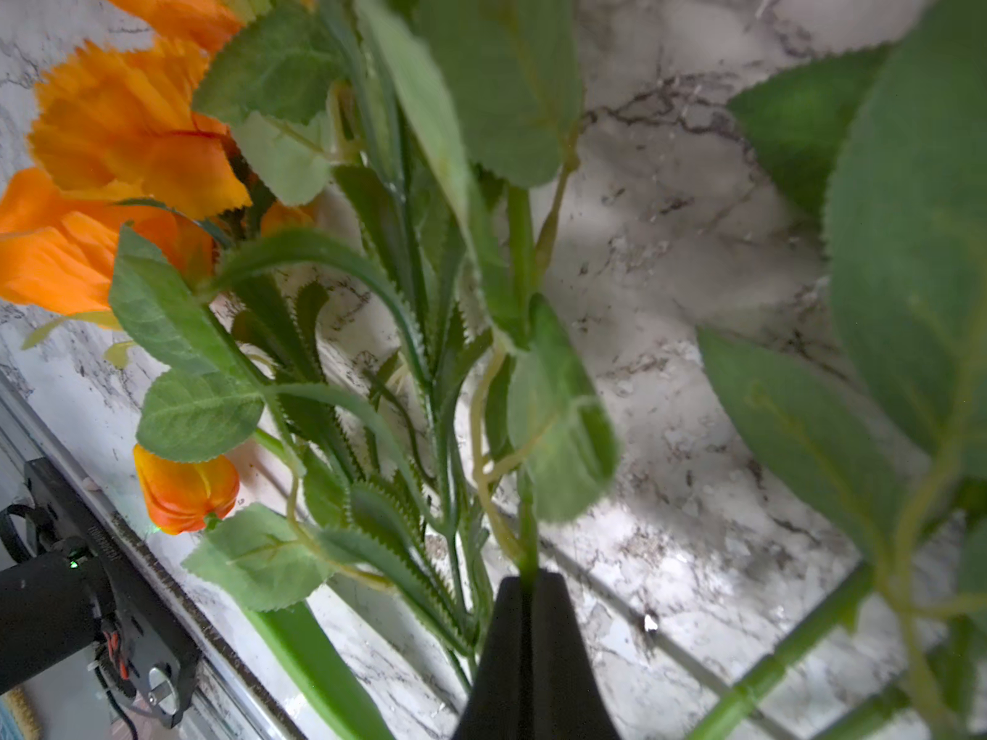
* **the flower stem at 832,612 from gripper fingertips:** 6.3 cm.
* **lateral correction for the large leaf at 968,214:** Right.
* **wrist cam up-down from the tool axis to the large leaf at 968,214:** 8.1 cm up.
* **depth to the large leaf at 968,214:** 4.8 cm.
